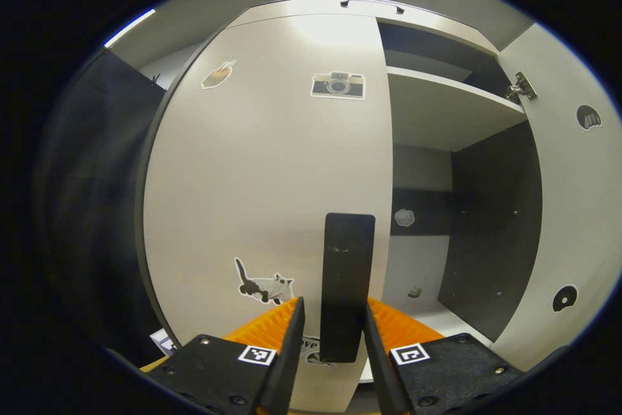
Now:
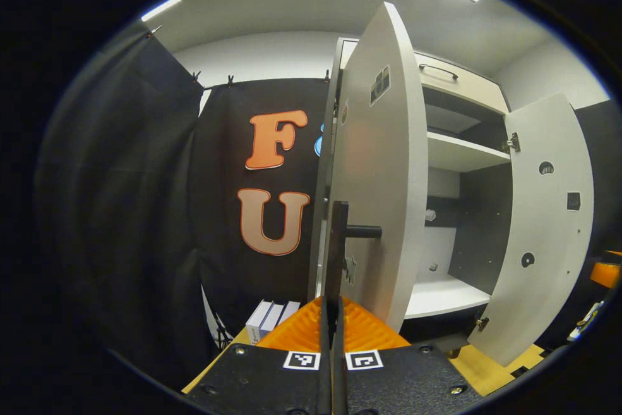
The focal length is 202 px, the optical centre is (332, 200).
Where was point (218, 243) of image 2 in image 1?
hidden
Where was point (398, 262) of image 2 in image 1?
moved
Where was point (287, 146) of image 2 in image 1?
hidden
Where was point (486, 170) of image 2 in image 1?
[487, 143]
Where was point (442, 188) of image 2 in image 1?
[427, 177]
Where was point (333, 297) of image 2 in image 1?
on the gripper
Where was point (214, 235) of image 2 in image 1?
hidden
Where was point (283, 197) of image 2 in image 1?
hidden
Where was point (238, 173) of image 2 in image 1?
hidden
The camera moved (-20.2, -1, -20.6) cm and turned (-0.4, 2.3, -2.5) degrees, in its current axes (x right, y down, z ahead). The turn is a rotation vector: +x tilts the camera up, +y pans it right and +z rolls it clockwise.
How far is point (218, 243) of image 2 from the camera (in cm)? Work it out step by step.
In image 1: hidden, so can't triangulate
Estimated depth ≈ 83.8 cm
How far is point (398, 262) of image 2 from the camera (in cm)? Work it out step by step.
In image 1: it moved, so can't triangulate
Estimated depth ≈ 11.3 cm
